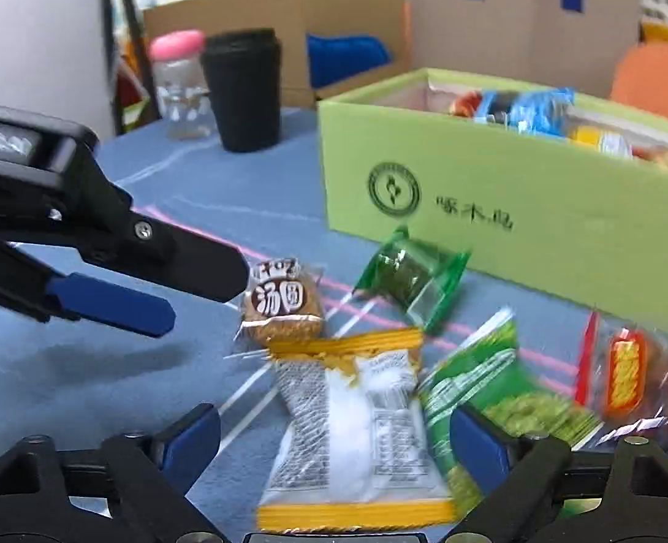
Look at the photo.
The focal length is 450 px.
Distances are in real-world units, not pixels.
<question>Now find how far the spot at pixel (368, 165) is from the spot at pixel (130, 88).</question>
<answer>67.6 cm</answer>
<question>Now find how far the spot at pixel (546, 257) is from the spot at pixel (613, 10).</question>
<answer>65.2 cm</answer>
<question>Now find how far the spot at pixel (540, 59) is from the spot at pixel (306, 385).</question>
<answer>74.9 cm</answer>
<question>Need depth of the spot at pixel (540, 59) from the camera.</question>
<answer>67.5 cm</answer>
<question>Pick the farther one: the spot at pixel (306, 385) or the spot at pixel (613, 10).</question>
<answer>the spot at pixel (613, 10)</answer>
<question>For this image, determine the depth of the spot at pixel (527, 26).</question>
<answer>65.9 cm</answer>
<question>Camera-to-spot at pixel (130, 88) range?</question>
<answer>74.4 cm</answer>
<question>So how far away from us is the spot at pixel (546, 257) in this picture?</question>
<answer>23.2 cm</answer>
